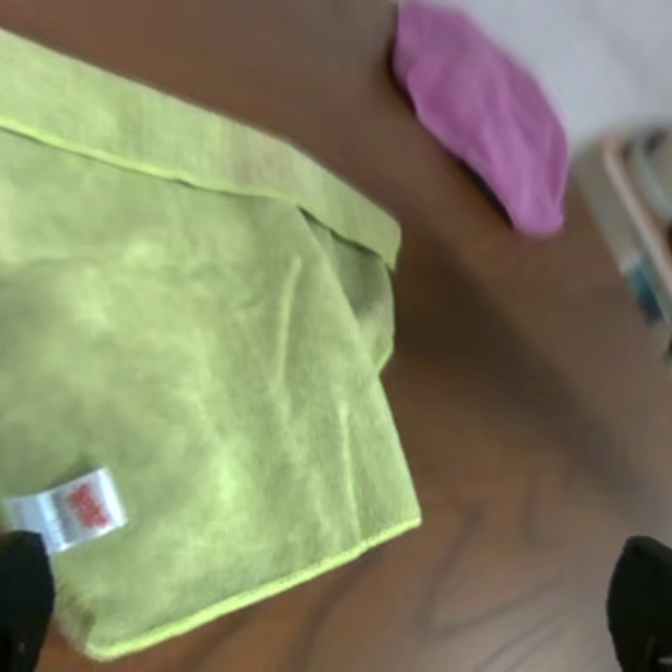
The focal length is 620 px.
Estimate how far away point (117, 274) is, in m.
0.26
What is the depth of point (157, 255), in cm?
28.1
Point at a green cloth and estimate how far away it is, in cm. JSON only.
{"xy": [159, 257], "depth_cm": 28.1}
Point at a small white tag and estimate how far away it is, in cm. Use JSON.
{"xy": [71, 514], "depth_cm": 20.8}
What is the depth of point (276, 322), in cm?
30.1
